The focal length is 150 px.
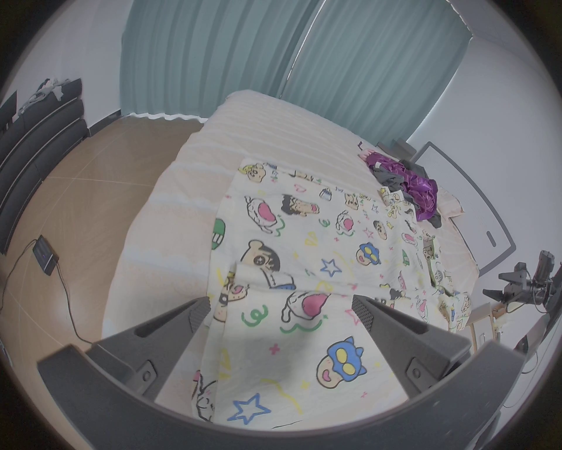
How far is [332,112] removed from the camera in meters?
1.27

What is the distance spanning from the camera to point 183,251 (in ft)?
0.41

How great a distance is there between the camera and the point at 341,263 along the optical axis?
18.2 cm

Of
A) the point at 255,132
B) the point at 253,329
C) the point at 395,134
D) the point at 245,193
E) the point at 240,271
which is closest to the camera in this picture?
the point at 253,329

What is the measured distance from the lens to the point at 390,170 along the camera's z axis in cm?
49.5

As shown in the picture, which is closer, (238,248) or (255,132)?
(238,248)

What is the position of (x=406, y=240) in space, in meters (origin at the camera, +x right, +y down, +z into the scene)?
(0.293, 0.036, 0.291)

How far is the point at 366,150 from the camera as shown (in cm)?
57.7

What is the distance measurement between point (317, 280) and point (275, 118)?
0.58 metres

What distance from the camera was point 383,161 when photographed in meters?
0.52

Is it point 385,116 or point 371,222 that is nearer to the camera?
point 371,222

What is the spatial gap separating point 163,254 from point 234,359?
107mm

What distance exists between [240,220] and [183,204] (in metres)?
0.07

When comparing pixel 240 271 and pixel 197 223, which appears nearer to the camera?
pixel 240 271

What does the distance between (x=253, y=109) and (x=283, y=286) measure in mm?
642

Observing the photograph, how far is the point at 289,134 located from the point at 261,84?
114.0cm

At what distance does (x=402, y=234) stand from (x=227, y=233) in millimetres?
383

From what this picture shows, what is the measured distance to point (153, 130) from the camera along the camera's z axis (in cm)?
90.7

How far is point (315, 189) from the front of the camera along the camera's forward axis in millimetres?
270

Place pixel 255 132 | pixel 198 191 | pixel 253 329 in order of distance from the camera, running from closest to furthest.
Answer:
pixel 253 329
pixel 198 191
pixel 255 132

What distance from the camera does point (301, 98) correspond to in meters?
1.14

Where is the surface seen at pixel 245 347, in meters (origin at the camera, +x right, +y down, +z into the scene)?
(-0.024, 0.086, 0.087)

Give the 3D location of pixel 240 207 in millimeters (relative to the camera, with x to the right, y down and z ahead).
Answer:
(-47, -21, 177)
